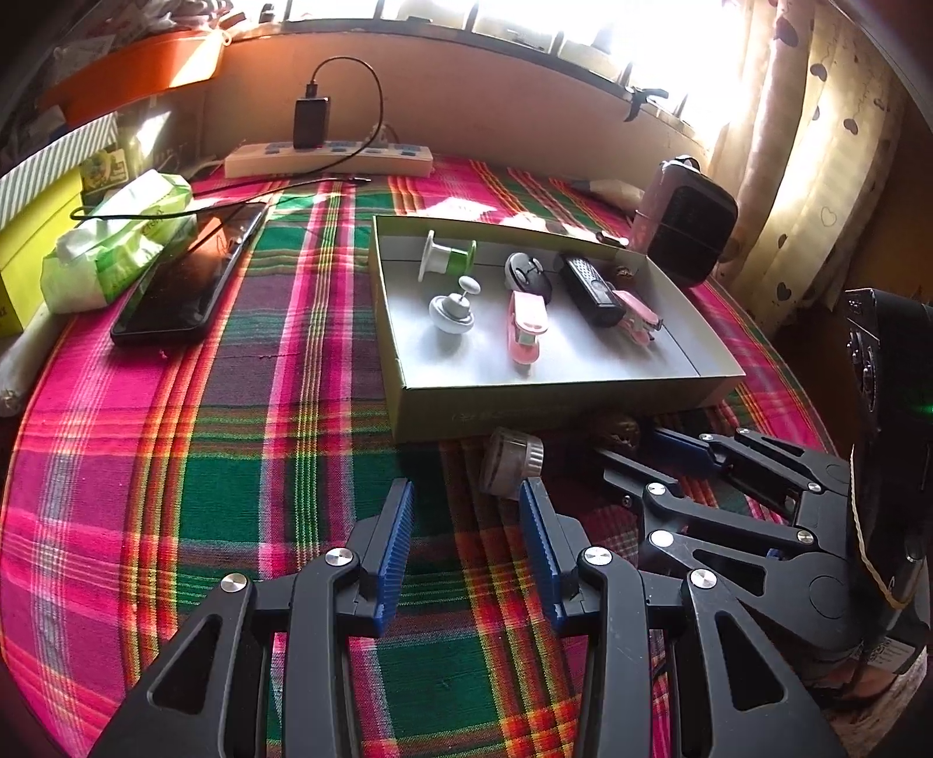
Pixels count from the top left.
**Question:** Can you see whether the black phone seen at column 187, row 280 or the small white-capped bottle seen at column 512, row 461 is farther from the camera?
**Answer:** the black phone

**Question:** The small white-capped bottle seen at column 512, row 461 — how wide is it in reality (cm)?
**Answer:** approximately 2.2 centimeters

**Question:** Checking: how far is the shallow green-sided box seen at column 525, row 409 from my camera right now (cm)?
**Answer:** approximately 15.0 centimeters

